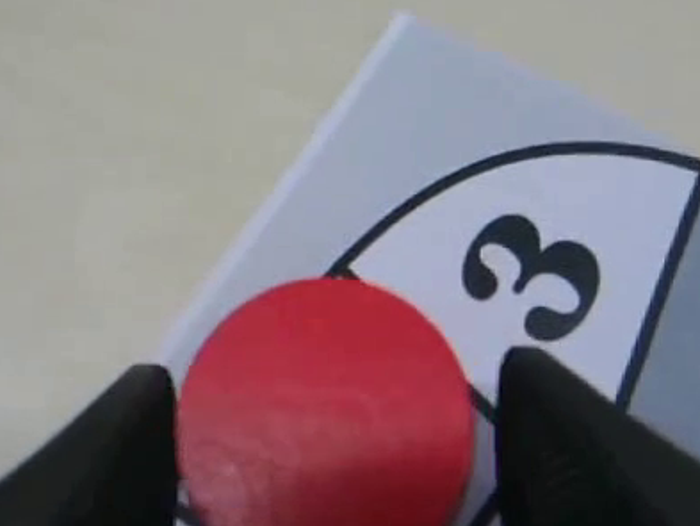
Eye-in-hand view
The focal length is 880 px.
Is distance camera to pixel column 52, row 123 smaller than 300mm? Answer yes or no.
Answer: Yes
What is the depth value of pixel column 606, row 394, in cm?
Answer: 15.1cm
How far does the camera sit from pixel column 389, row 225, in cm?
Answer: 16.5cm
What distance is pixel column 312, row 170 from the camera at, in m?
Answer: 0.170m
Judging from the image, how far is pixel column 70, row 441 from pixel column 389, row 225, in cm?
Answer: 8.4cm
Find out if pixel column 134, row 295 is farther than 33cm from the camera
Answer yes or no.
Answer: No
